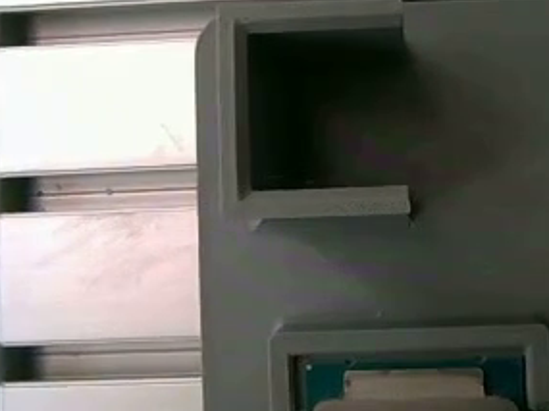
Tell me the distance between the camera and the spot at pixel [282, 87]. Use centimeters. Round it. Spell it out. sixteen centimetres
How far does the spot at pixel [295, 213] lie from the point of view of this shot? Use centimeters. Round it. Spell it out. thirteen centimetres
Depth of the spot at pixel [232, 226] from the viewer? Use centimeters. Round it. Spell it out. eighteen centimetres
